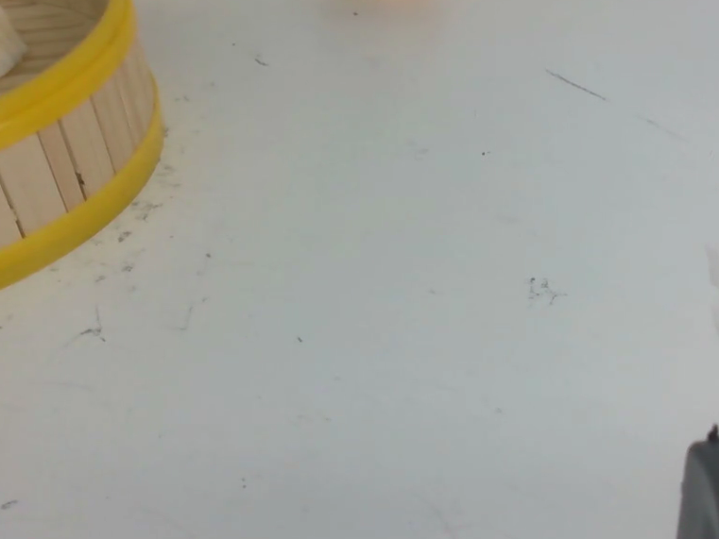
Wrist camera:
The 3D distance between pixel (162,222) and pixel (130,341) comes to 7cm.
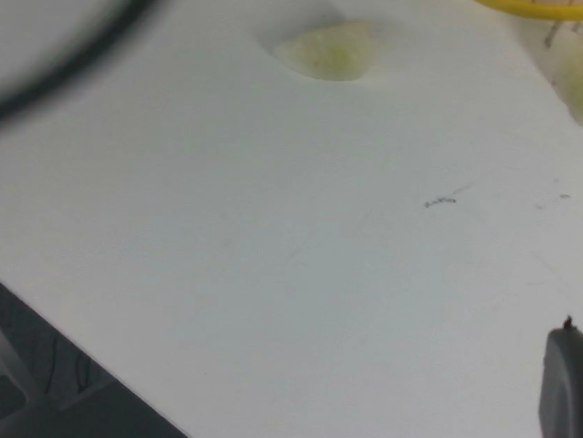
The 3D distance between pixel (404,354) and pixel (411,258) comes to 5cm.
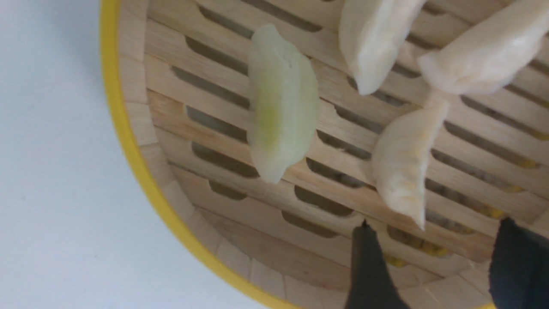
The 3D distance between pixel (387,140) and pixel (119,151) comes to 14cm.
